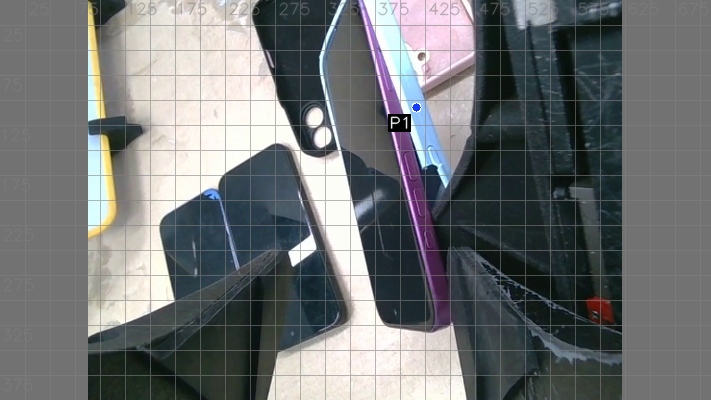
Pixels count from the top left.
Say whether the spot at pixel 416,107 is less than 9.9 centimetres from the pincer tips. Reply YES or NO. YES
